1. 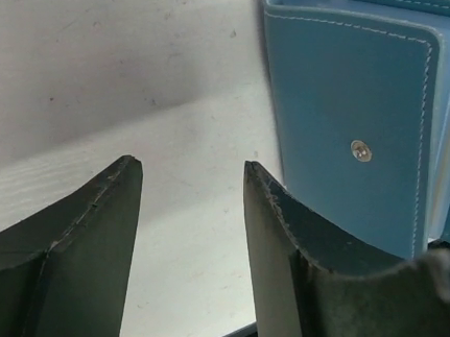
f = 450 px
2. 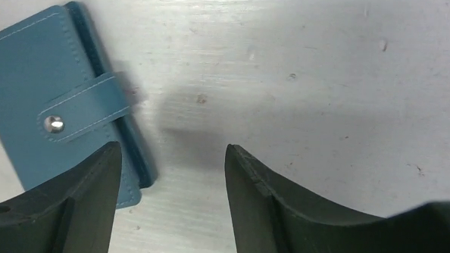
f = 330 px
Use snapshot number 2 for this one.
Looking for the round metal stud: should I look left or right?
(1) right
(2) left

(2)

